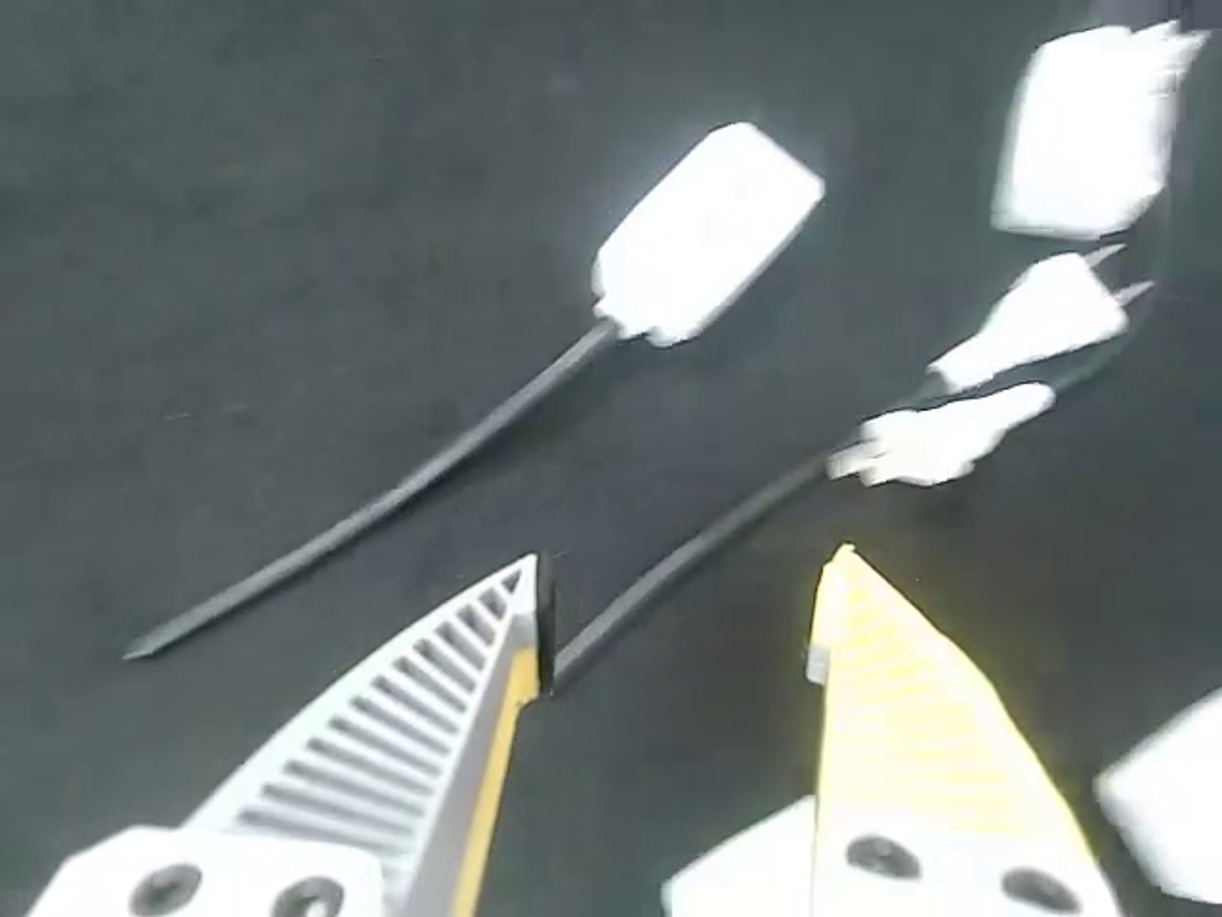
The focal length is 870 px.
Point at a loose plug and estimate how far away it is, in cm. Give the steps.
Position in the image: (1041, 316)
Edge pixels: (1017, 281), (1045, 359)
Apparent size = sqrt((1045 - 1017)^2 + (359 - 281)^2) = 83 px
Actual size: about 2.1 cm
Distance = focal length * actual size / apparent size = 870 * 2.1 / 83 = 22.0 cm
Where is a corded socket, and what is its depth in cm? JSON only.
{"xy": [707, 230], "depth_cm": 20.7}
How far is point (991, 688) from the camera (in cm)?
20.7
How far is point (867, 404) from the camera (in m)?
0.222
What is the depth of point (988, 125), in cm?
24.7
